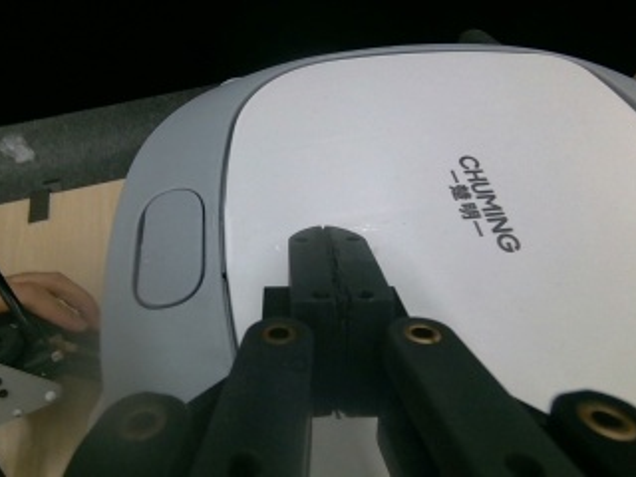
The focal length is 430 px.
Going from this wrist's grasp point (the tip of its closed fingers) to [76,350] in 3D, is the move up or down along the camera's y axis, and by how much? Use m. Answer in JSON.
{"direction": "down", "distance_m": 0.069}

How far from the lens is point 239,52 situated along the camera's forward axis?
42.66 inches

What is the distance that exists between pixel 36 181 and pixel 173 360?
1458 mm

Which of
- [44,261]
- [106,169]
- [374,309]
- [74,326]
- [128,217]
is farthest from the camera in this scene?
[106,169]

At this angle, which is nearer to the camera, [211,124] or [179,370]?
[179,370]

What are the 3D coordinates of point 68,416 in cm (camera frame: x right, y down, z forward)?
(-19.6, 14.0, 32.3)

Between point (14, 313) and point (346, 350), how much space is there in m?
0.254

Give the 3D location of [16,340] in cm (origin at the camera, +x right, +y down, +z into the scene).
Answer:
(-17.8, 6.1, 24.0)

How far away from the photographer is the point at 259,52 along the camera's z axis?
1.075m

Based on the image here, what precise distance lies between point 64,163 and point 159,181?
138.6 cm

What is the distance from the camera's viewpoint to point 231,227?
0.389ft

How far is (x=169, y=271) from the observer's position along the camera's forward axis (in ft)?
0.389

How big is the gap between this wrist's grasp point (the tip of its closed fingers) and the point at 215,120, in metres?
0.073

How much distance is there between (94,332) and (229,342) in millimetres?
236

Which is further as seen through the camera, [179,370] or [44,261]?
[44,261]

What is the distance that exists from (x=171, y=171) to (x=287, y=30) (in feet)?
3.214

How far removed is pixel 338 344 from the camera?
8.0 cm

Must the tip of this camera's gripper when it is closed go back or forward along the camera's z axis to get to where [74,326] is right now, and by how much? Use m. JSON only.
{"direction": "forward", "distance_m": 0.167}

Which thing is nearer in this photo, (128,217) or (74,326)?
(128,217)

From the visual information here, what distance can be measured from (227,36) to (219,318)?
1082 millimetres

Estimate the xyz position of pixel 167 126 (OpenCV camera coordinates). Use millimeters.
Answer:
(-56, -42, 156)

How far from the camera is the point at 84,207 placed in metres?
0.440

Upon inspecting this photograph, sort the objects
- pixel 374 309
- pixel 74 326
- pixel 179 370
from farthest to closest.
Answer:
pixel 74 326 → pixel 179 370 → pixel 374 309

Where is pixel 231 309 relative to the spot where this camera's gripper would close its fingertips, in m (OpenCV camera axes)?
(-0.023, 0.010, 0.002)

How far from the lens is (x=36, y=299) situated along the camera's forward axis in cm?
26.6

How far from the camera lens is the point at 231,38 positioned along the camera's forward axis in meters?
1.047

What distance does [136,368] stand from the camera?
10.5 centimetres
